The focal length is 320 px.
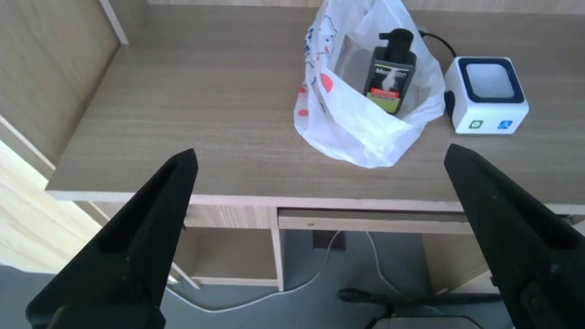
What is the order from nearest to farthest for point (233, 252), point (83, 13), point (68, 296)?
point (68, 296), point (83, 13), point (233, 252)

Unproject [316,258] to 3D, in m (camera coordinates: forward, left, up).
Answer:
(1.089, -0.080, -0.319)

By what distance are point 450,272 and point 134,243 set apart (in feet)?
3.386

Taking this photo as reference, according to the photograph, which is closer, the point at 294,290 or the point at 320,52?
the point at 320,52

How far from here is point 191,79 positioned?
55.6 cm

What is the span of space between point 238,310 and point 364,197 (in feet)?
2.439

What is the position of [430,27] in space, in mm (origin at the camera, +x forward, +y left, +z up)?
(674, -285, 283)

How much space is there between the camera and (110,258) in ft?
0.253

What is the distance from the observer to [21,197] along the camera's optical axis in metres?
0.536

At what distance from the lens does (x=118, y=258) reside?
7.8 centimetres

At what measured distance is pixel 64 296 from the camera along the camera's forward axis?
68mm

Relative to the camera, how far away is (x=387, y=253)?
3.637ft

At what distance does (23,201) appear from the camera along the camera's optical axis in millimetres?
551

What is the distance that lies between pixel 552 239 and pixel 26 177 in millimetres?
607

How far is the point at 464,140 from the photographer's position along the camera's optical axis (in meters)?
0.500

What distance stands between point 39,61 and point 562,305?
57.4cm

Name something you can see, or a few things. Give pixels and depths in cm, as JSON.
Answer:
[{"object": "bag", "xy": [353, 127], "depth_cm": 42.0}, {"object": "bottle", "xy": [390, 73], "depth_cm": 46.0}, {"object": "scanner", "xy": [485, 88], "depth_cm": 48.4}]

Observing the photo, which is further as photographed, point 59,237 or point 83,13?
point 59,237
